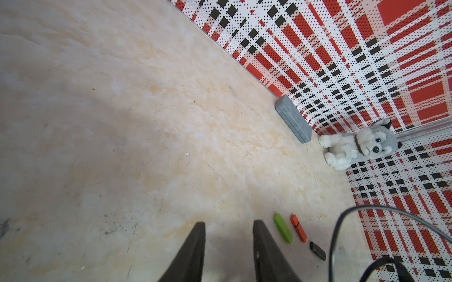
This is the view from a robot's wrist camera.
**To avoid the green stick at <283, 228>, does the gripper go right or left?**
left

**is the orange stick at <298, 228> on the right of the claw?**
yes

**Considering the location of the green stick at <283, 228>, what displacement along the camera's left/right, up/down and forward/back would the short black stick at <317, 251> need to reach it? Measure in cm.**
left: 9.7 cm, up: 7.5 cm and back: 4.7 cm

